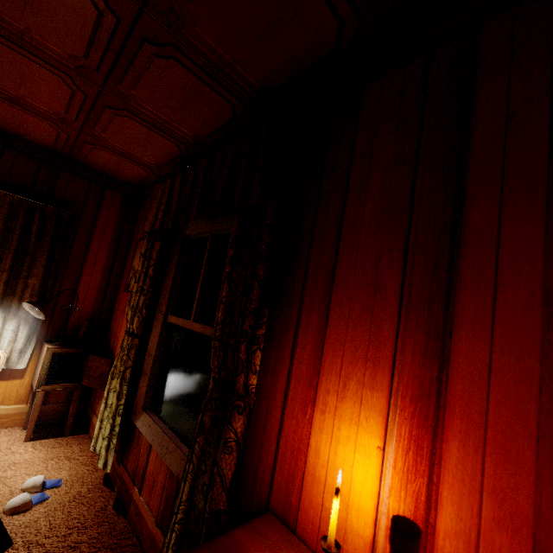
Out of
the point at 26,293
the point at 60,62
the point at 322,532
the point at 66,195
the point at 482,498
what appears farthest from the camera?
the point at 66,195

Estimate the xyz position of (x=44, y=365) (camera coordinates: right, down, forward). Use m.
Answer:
(-2.30, 0.89, 2.74)

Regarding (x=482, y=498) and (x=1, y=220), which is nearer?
(x=482, y=498)

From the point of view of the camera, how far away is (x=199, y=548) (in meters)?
0.92

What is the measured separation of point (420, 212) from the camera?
1.01m

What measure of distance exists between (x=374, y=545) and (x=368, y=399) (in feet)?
1.39

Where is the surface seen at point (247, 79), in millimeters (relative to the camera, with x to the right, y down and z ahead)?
(-168, -1142, 1606)

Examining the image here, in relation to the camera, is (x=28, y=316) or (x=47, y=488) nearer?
(x=47, y=488)

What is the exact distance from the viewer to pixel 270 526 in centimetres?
107

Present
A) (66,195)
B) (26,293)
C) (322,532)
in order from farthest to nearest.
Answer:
(66,195)
(26,293)
(322,532)

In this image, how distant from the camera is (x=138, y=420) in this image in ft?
7.05

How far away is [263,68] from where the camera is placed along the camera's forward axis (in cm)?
151

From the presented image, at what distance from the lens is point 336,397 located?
1072mm

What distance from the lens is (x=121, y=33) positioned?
146 cm

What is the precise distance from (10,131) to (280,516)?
154 inches

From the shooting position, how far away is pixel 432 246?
0.95 meters

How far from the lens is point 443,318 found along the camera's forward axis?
2.88 ft

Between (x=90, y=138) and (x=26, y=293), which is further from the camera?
(x=26, y=293)

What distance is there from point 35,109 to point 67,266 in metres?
1.59

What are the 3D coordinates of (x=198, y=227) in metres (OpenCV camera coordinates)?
(-0.62, -0.39, 2.21)

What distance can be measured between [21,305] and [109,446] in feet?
5.76

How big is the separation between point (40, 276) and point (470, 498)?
3709mm

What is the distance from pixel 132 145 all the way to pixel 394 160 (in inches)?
96.2
